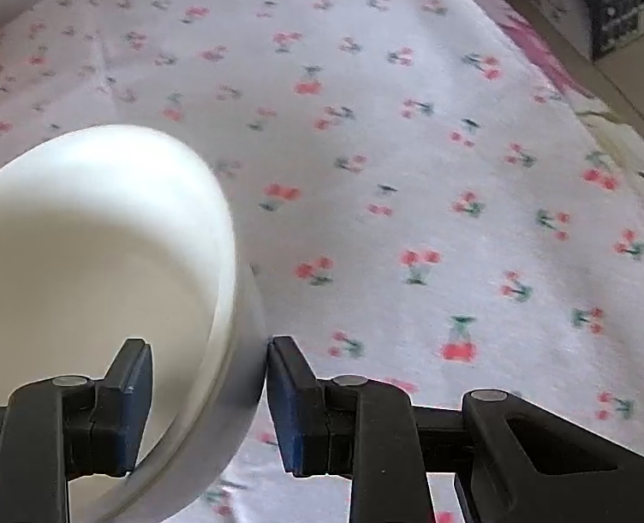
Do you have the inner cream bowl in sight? Yes
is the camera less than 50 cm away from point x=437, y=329 Yes
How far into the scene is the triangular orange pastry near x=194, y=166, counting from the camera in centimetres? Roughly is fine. I can't spot any triangular orange pastry.
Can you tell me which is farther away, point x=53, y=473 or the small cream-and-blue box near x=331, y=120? I can't tell, because I don't see any small cream-and-blue box.
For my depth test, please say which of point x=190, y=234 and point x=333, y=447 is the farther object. Point x=190, y=234
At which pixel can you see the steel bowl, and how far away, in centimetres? I can't see the steel bowl here.
